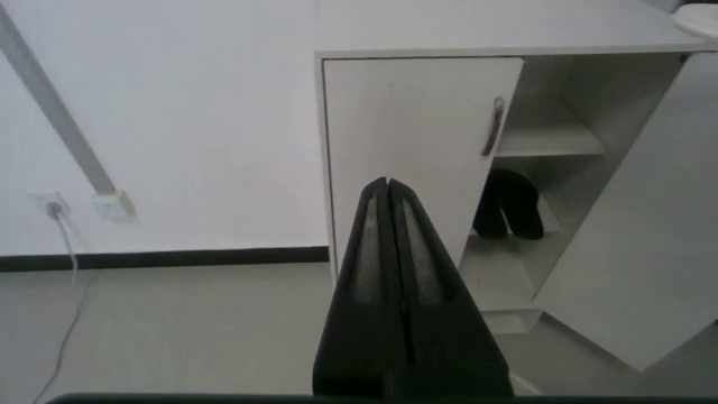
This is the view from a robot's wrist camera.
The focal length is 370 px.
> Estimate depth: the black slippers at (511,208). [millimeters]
About 850 millimeters
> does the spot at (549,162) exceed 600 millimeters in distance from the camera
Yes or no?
Yes
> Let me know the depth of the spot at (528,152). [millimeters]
About 646 millimeters
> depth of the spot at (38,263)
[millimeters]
About 1132 millimeters
